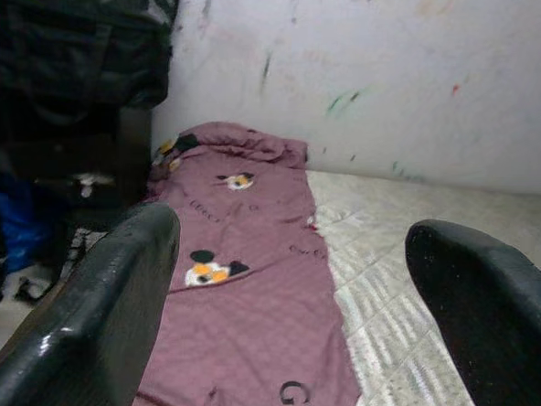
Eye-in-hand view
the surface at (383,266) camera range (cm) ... 93.4
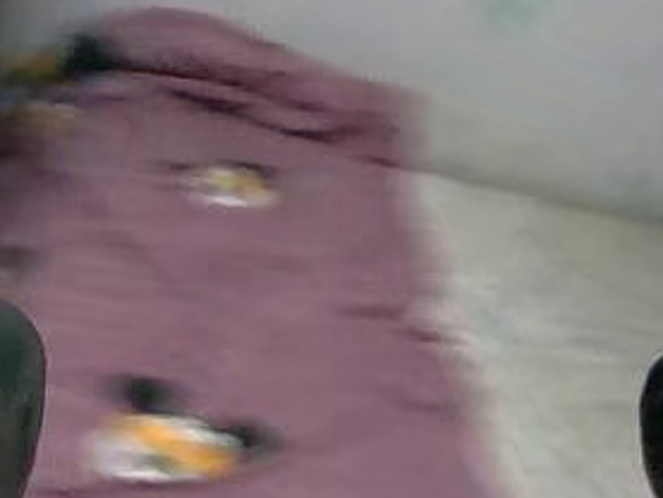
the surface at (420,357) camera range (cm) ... 92.3
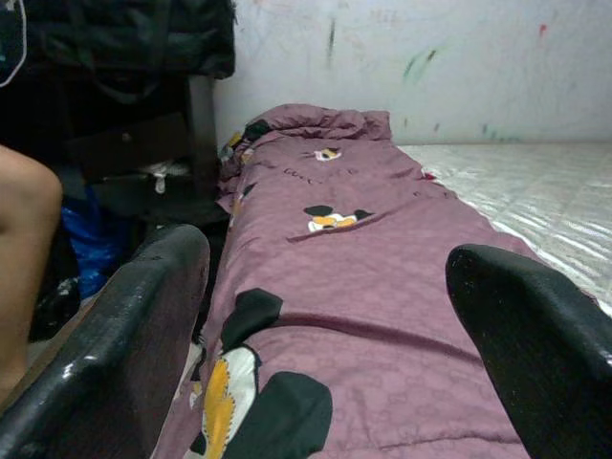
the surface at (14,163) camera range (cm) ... 66.6
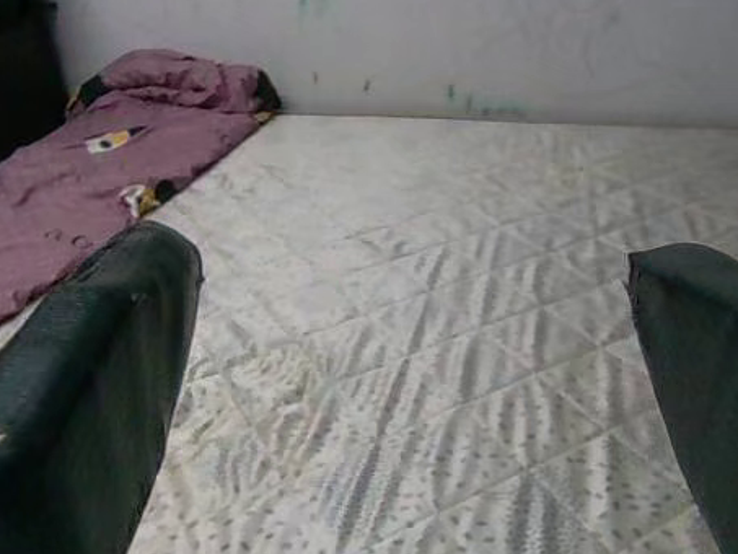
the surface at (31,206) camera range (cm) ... 112.9
